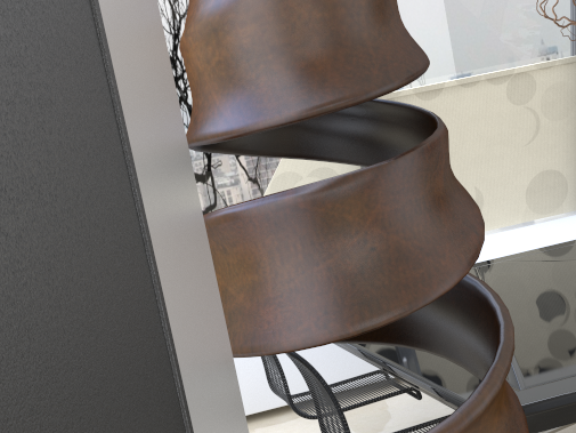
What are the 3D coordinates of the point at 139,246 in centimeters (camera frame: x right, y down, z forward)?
(-8, 2, 53)

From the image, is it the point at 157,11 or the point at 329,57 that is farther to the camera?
the point at 329,57

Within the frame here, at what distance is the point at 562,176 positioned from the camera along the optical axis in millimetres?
6754

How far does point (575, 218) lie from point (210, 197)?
237 cm

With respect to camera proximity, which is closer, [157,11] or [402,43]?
[157,11]

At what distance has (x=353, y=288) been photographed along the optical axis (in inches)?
54.9

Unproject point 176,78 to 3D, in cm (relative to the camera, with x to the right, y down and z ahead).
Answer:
(-65, -79, 592)

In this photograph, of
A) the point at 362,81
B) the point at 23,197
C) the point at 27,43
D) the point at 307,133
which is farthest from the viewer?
the point at 307,133

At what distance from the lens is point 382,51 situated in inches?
57.3

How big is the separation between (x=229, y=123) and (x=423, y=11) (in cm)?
497

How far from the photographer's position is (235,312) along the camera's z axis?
1473mm

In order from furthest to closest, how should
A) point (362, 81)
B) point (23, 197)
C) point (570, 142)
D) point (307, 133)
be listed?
point (570, 142)
point (307, 133)
point (362, 81)
point (23, 197)

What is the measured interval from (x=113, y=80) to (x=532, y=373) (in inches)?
102

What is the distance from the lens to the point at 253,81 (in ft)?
4.72

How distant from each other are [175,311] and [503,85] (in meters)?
5.95

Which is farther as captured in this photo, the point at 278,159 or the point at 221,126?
the point at 278,159

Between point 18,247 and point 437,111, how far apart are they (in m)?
6.15

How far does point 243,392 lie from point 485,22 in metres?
2.70

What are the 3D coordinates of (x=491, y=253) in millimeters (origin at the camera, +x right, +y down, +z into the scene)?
(1252, 227, 6251)

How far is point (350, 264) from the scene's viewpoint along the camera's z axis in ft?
4.61

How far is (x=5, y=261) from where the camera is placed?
0.31 metres

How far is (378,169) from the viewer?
4.61 ft

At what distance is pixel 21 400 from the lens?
0.30 meters
